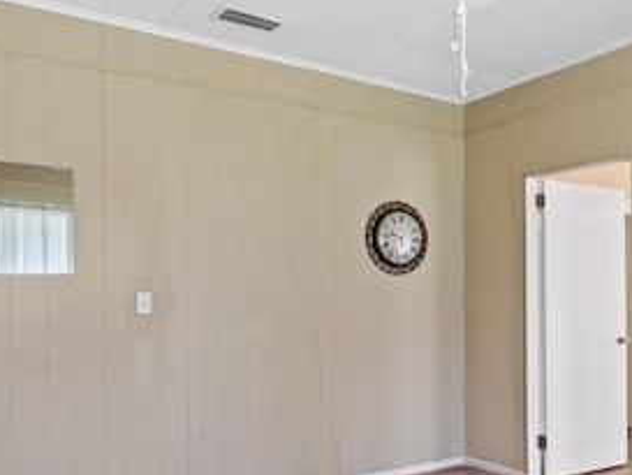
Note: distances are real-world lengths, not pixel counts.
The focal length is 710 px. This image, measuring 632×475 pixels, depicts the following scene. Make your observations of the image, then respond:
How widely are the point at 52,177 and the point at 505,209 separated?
2.72 meters

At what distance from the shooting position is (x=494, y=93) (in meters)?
4.84

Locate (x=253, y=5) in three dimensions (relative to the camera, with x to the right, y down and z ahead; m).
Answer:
(-0.28, -1.12, 3.66)

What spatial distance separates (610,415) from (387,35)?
2.95 meters

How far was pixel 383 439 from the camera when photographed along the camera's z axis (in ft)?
15.0

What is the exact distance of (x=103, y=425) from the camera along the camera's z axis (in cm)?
376

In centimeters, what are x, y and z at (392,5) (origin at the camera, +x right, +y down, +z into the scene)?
(39, -112, 353)

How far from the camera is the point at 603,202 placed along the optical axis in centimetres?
474

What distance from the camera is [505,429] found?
15.0ft

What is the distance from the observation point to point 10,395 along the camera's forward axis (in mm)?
3564

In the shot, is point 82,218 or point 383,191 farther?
point 383,191

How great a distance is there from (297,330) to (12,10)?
7.11 ft

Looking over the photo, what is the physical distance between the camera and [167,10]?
3787mm

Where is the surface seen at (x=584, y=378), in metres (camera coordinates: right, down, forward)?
(1.82, 0.95, 4.54)

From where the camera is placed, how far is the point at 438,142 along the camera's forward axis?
5015mm

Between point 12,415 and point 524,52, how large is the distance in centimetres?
328

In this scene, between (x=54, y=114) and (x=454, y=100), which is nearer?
(x=54, y=114)

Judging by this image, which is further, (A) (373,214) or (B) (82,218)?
(A) (373,214)

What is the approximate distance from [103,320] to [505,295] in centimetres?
249

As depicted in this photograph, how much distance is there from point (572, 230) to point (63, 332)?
3.11 meters

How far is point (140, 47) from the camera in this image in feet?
13.2
